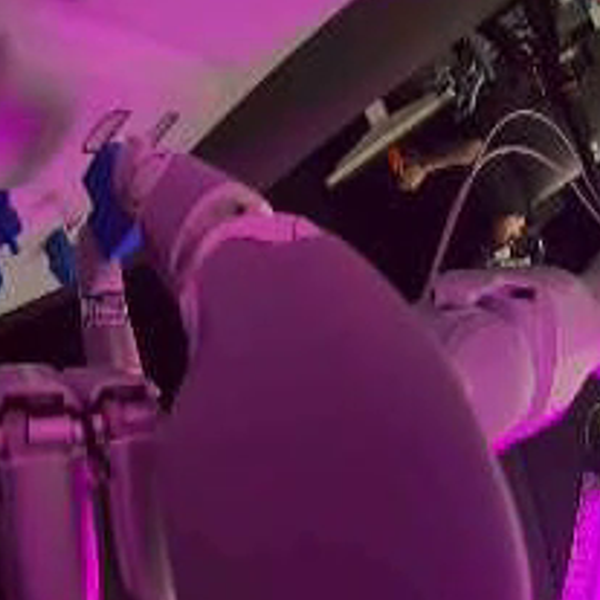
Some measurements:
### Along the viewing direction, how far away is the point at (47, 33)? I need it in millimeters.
77 mm, roughly.

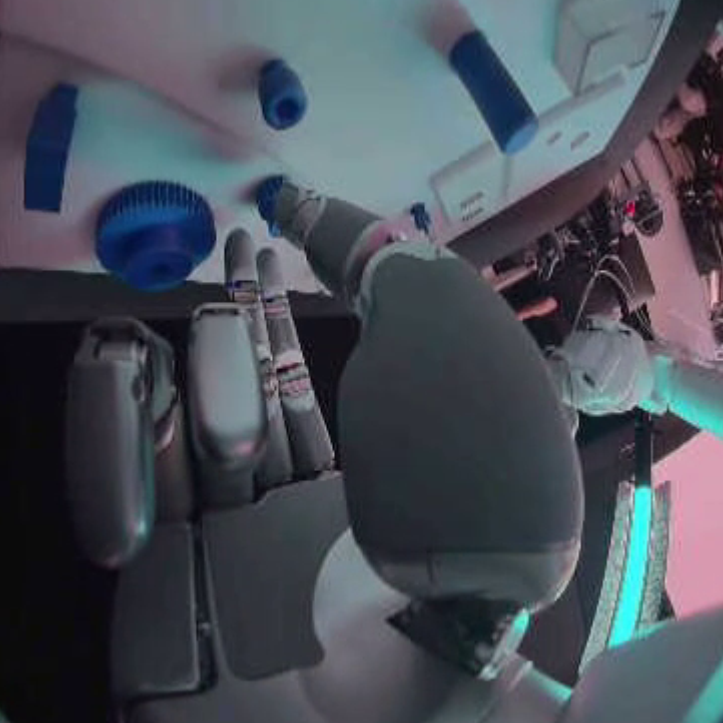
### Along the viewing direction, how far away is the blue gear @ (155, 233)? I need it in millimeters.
91 mm, roughly.

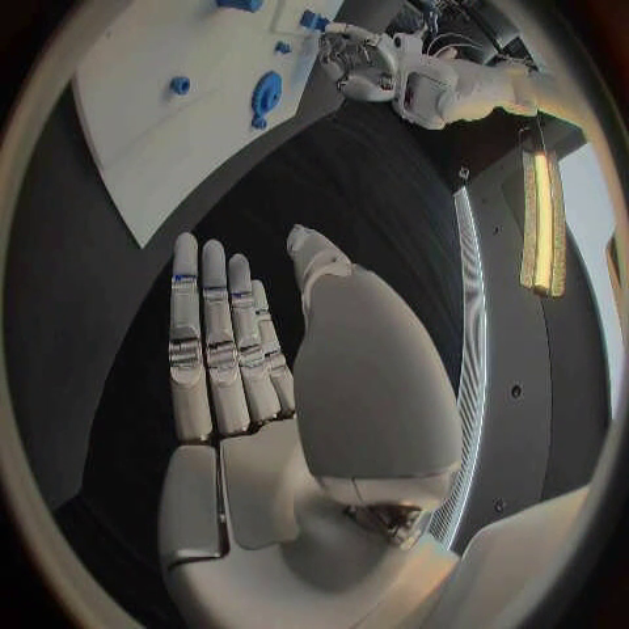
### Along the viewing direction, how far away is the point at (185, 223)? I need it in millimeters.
236 mm, roughly.

